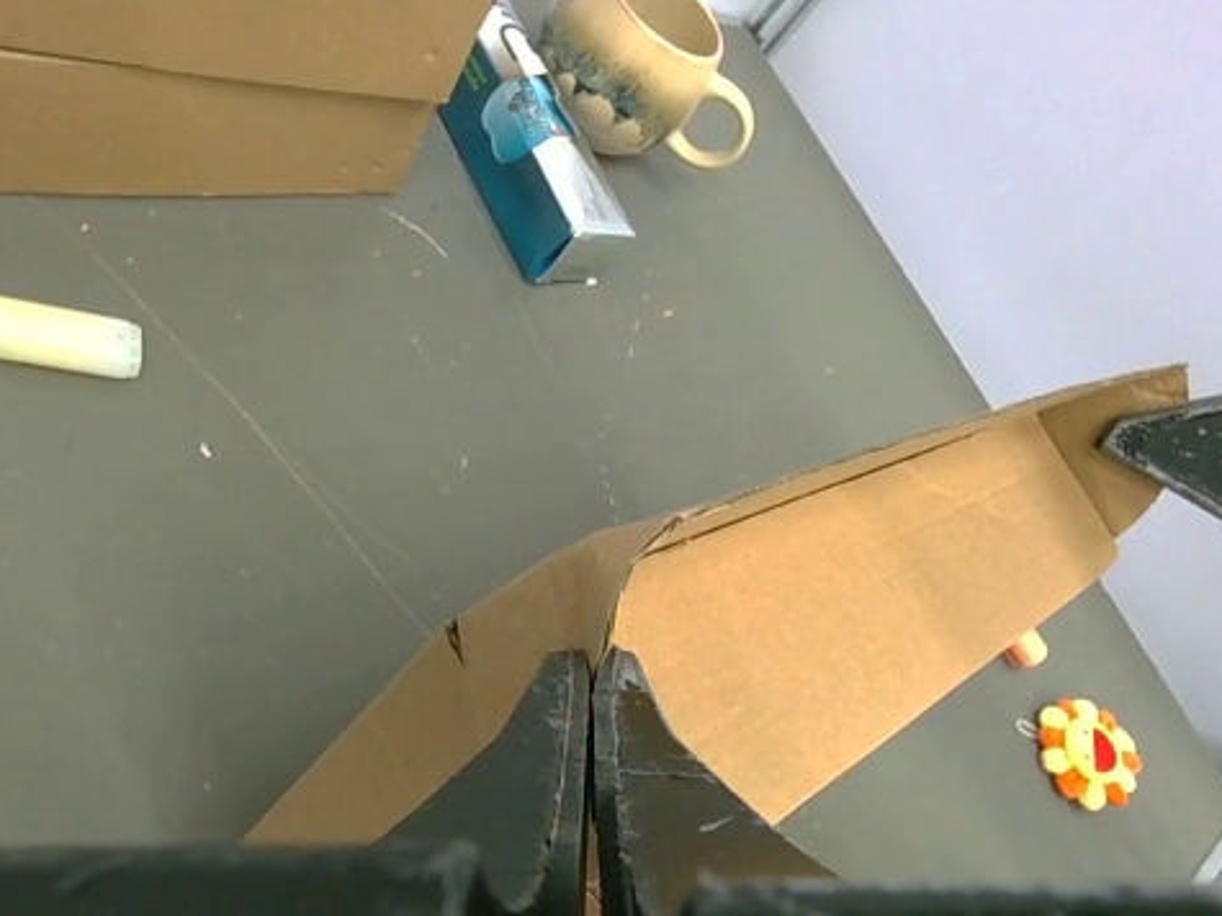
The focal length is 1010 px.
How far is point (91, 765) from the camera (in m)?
0.312
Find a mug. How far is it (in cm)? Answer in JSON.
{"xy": [629, 42], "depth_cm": 54.4}
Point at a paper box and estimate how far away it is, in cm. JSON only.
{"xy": [793, 616], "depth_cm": 23.1}
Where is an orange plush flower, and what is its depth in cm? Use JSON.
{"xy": [1092, 757], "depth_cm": 58.5}
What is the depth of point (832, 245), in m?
0.737
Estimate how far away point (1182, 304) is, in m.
0.699
